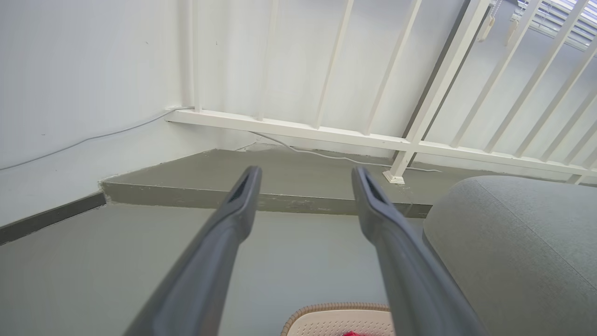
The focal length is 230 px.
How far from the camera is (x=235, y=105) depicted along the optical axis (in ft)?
2.809

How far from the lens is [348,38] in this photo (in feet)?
2.778

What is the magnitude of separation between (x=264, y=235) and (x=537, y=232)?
624mm

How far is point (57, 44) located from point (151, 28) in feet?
0.624

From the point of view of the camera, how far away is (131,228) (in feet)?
1.954

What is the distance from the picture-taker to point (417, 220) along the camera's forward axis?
0.845 metres

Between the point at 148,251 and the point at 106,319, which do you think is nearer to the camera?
the point at 106,319

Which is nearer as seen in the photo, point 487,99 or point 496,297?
point 496,297

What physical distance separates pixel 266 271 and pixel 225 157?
43.7 cm

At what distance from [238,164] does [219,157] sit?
0.080 meters

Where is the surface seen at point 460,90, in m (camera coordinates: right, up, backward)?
(0.687, 0.294, -0.934)

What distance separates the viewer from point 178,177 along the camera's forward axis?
0.693 meters

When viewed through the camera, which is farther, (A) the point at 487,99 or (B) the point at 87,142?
(A) the point at 487,99

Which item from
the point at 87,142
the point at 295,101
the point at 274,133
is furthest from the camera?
the point at 295,101

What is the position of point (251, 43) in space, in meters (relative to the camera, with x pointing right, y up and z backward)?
(-0.159, 0.400, -0.775)

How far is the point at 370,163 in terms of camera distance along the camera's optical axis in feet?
3.307

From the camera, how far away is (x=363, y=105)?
100.3 cm

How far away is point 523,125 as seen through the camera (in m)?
0.922

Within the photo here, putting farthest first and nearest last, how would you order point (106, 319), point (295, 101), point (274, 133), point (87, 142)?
1. point (295, 101)
2. point (274, 133)
3. point (87, 142)
4. point (106, 319)

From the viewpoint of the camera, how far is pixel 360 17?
0.813 m

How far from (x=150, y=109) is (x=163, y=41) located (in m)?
0.182

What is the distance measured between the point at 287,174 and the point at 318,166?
0.153m

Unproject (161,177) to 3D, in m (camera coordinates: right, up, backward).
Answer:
(-0.412, -0.052, -0.680)
